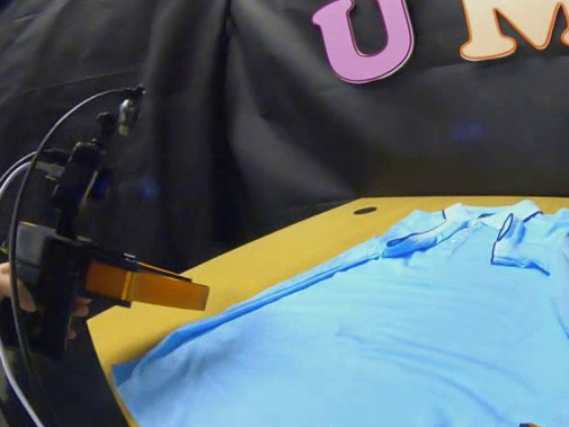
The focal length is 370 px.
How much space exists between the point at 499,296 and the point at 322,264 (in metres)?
0.26

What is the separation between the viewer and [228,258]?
734 mm

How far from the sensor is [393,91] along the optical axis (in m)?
0.77

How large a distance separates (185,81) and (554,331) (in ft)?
3.71

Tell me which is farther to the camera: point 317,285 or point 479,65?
point 479,65

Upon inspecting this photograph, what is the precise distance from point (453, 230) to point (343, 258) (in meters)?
0.17

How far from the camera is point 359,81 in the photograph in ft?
2.68

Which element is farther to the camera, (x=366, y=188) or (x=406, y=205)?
(x=366, y=188)

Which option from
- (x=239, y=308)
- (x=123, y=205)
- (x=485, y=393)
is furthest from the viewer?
(x=123, y=205)

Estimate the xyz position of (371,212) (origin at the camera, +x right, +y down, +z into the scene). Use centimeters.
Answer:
(18.9, -0.3, 77.7)

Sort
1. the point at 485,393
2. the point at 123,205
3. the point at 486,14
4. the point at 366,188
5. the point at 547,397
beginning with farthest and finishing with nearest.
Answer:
the point at 123,205 → the point at 366,188 → the point at 486,14 → the point at 485,393 → the point at 547,397

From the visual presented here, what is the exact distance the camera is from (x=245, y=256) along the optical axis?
708 mm

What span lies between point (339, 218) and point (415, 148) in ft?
0.82

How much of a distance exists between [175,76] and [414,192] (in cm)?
80.5

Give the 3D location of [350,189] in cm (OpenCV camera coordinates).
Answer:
(17.3, -7.1, 94.7)

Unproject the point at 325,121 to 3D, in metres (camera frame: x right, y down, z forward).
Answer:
(0.090, -0.276, 0.930)

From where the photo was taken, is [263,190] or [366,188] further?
[263,190]

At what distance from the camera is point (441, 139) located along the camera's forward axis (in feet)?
2.39

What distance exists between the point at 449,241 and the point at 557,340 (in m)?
0.28

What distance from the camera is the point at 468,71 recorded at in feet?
2.08

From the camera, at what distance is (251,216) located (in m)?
1.20

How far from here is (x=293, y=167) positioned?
41.16 inches

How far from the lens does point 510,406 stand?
0.16m
